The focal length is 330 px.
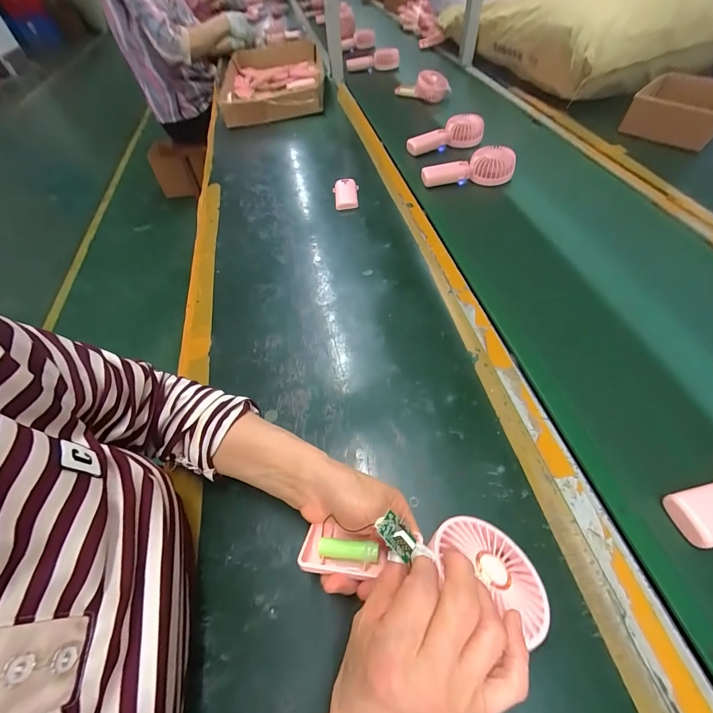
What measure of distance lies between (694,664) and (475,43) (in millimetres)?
1658

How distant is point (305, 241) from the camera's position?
0.599m

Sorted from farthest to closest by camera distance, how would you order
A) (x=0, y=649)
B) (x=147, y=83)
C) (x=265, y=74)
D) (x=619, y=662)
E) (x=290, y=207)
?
(x=147, y=83) > (x=265, y=74) > (x=290, y=207) > (x=619, y=662) > (x=0, y=649)

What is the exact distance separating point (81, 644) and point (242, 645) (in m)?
0.142

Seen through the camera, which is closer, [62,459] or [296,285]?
[62,459]

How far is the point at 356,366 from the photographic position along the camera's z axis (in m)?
0.434

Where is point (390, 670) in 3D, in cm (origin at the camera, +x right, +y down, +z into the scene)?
(1.7, 15.6, 16.4)

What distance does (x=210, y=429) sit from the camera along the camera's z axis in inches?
12.48

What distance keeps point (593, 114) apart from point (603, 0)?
0.222 m

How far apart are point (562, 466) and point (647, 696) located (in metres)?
0.166

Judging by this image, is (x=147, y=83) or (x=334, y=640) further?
(x=147, y=83)

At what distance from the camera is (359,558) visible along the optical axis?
0.846 feet

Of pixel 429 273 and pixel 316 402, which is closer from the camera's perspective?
pixel 316 402

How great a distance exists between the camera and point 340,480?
0.265m

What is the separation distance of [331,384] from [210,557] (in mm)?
217

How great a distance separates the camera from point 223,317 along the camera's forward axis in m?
0.511

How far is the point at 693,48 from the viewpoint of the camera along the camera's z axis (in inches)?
32.18

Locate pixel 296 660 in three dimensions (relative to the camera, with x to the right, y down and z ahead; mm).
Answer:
(-48, 245, 265)

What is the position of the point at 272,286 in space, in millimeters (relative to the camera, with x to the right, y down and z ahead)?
(-136, -114, 531)

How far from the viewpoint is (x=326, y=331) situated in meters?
0.467

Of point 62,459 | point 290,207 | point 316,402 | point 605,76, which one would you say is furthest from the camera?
point 605,76

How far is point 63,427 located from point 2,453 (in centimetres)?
4.8

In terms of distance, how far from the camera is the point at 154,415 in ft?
1.028
